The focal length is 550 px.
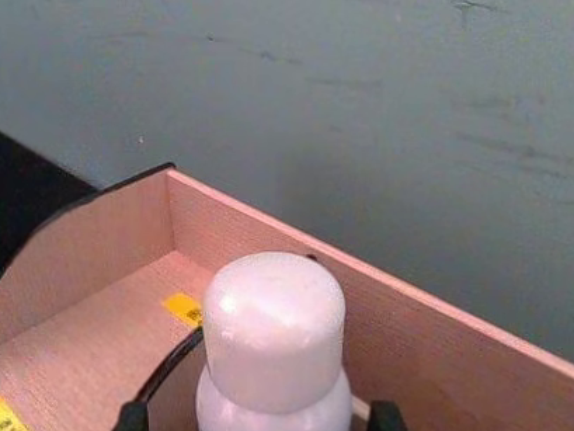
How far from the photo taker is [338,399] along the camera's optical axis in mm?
149

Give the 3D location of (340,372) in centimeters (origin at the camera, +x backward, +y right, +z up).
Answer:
(-15.0, 1.4, -4.3)

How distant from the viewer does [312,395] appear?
0.445ft

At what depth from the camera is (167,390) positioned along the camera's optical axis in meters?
0.200

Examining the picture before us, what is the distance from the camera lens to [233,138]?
40.4 centimetres

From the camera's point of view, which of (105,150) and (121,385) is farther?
(105,150)

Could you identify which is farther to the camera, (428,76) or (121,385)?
(428,76)

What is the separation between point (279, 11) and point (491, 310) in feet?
0.689

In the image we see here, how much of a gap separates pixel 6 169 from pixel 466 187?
51.9cm

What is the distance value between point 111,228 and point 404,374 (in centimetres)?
16.6

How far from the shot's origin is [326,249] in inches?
9.73

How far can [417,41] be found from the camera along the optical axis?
28.3 cm

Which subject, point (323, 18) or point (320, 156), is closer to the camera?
point (323, 18)

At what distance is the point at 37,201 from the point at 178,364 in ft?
1.367

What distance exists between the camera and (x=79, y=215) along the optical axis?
0.272 m

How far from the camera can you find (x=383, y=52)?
29.7cm

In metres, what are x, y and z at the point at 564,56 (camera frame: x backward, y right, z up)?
(-0.244, 0.115, 0.066)

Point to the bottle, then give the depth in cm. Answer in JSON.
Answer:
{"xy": [274, 385], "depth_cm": 13.0}
